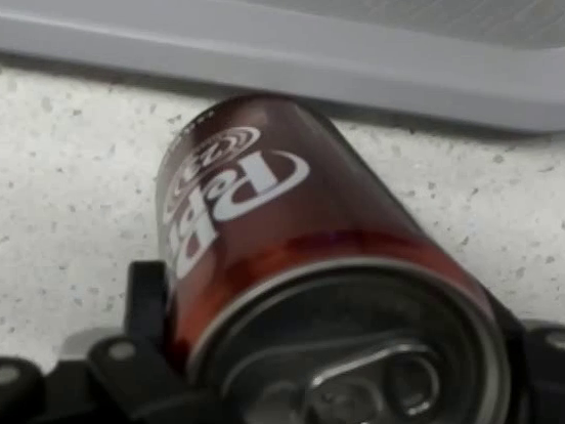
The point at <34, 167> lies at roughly 21.7 cm from the camera.
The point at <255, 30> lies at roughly 20.5 cm from the camera.
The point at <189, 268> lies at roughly 14.1 cm from the camera.
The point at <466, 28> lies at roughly 22.3 cm from the camera.
